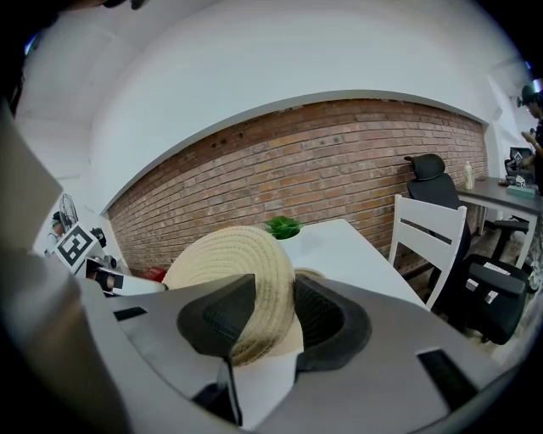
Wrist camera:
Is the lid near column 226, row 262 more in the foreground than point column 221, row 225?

yes

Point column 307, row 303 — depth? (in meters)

Roughly 0.086 m from the viewpoint.

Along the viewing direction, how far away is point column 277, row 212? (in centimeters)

Estimated at 78.1 cm.

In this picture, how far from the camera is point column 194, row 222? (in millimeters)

Depth: 897 mm.

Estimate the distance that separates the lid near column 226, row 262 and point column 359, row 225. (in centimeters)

~83.7 cm

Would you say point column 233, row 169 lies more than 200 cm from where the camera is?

no

